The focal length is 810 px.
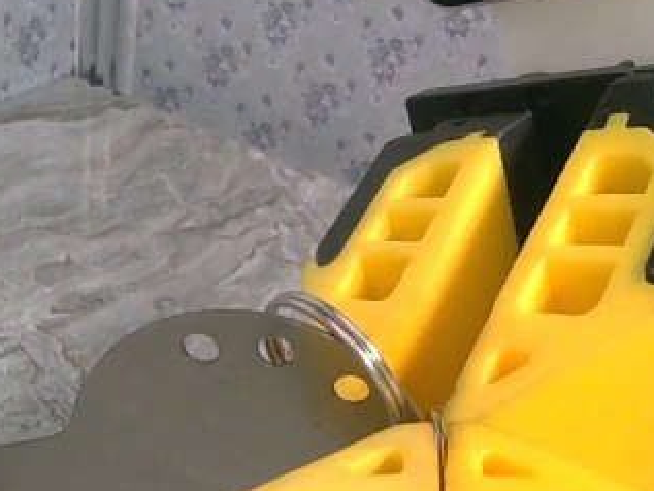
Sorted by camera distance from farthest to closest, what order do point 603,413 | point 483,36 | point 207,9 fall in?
point 207,9 > point 483,36 > point 603,413

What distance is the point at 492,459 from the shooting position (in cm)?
8.2

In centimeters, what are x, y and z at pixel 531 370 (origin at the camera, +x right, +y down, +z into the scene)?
(2.5, 1.5, 9.9)

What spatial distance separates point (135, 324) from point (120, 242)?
9.5 centimetres

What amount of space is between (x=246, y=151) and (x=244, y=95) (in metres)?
0.113

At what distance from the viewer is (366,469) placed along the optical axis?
0.082 m

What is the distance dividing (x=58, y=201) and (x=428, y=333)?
0.566m

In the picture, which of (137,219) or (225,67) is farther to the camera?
(225,67)

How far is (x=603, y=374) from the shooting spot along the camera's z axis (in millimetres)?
97

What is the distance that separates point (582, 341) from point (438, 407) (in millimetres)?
30

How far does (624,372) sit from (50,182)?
61.7 centimetres

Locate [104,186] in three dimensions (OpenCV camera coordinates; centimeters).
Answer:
(-17.6, -4.8, 66.8)

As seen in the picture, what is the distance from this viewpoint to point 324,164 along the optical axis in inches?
32.95

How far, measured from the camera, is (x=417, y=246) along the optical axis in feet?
0.424

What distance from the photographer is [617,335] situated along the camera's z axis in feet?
0.317

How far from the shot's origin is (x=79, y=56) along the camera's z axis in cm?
87.0

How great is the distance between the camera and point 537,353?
0.100 metres

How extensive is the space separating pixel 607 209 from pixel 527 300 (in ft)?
0.064

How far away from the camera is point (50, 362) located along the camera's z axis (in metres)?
0.500

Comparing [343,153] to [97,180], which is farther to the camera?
[343,153]

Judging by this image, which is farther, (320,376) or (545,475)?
(320,376)

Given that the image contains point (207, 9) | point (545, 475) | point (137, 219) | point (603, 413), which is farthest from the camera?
point (207, 9)

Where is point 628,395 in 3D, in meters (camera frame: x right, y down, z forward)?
(0.037, 0.019, 0.099)
